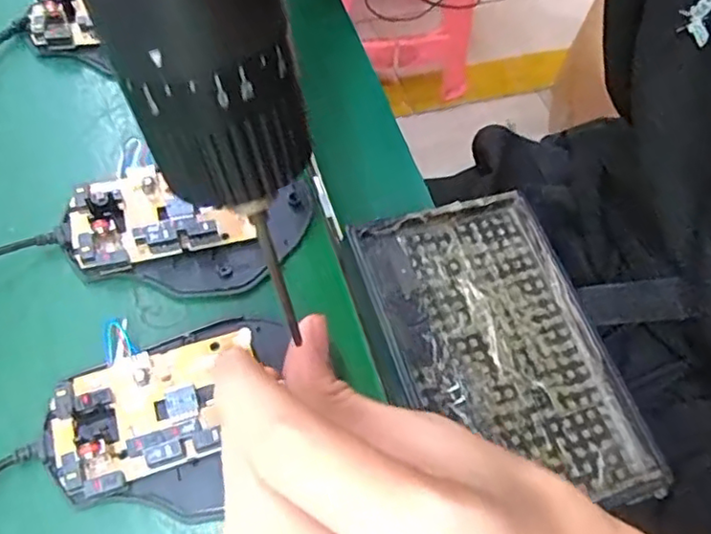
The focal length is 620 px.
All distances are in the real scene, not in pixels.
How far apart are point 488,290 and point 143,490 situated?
16.5 cm

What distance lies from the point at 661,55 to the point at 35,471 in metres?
0.330

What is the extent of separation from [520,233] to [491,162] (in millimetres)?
161

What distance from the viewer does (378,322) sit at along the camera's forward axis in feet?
0.886

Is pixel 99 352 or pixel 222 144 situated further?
pixel 99 352

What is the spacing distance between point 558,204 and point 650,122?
11.0 centimetres

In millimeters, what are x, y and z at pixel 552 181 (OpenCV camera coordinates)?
(140, -61, 442)

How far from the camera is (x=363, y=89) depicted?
275 mm

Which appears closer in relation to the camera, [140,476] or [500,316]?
[140,476]

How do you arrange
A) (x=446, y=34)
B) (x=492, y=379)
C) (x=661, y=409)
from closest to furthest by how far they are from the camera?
(x=492, y=379) → (x=661, y=409) → (x=446, y=34)

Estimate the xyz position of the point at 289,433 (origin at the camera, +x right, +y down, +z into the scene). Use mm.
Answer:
(-15, 37, 140)

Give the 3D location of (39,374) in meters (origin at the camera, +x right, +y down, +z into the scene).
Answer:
(-0.134, 0.045, 0.266)

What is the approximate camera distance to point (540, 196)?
0.440 meters

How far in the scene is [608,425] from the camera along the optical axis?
26.4 centimetres

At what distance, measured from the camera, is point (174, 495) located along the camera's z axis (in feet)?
0.784

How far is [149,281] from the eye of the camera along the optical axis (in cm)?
27.5

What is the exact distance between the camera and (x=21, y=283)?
27.2 centimetres

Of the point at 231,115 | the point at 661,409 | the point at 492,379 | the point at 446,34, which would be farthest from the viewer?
the point at 446,34

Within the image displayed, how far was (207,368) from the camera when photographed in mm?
253

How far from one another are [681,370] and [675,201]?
10.4cm

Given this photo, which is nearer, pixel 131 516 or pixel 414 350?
pixel 131 516

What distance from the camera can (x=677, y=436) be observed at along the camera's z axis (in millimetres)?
384

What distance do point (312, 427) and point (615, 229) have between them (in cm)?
32.3
